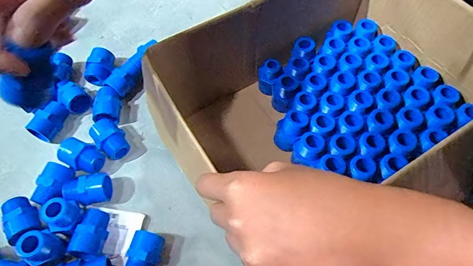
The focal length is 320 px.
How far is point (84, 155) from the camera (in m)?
0.35
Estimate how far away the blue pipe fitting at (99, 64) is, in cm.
43.2
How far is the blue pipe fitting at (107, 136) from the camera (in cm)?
38.0
